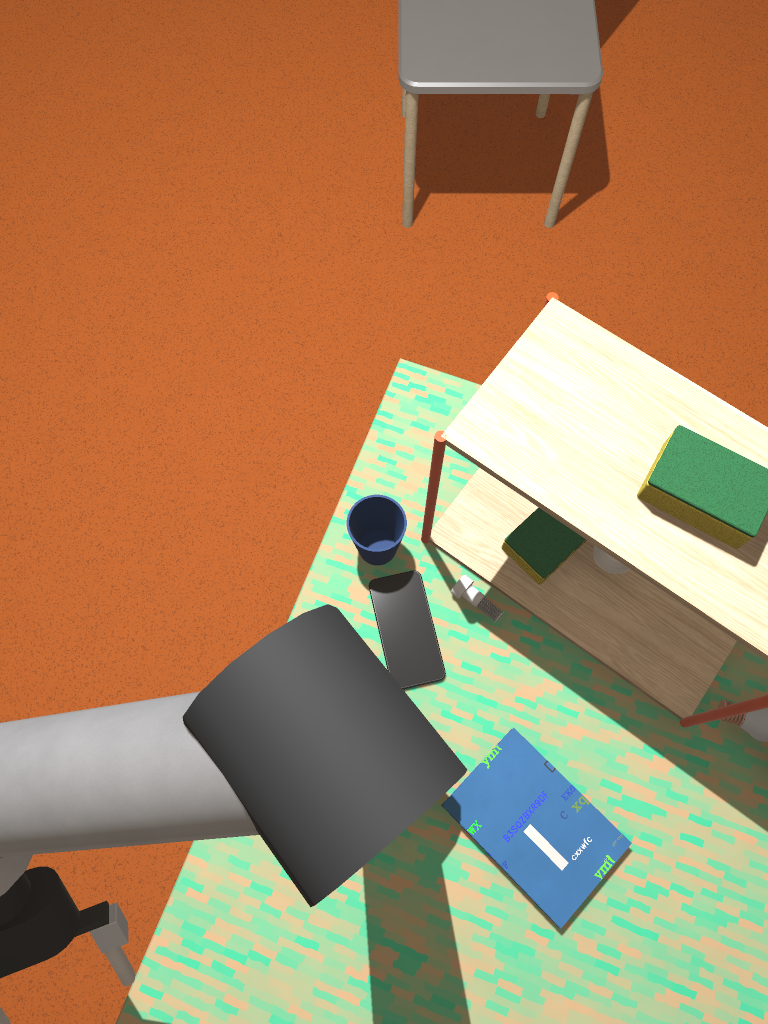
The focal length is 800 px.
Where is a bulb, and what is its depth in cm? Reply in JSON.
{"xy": [750, 721], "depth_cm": 96.6}
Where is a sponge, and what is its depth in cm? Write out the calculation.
Location: (708, 487)
Edge pixels: (691, 525), (730, 450)
Apparent size = √((730 - 691)² + (525 - 450)²) = 85 px
Physical size ≈ 7.6 cm
Depth = focal length × physical size / apparent size = 800 × 7.6 / 85 = 71.5 cm
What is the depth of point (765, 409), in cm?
194.7
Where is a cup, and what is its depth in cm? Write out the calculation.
Location: (376, 528)
Edge pixels: (362, 498), (394, 555)
Apparent size = √((394 - 362)² + (555 - 498)²) = 65 px
Physical size ≈ 8.2 cm
Depth = focal length × physical size / apparent size = 800 × 8.2 / 65 = 100.9 cm
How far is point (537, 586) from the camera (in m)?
1.049
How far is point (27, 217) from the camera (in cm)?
214.9
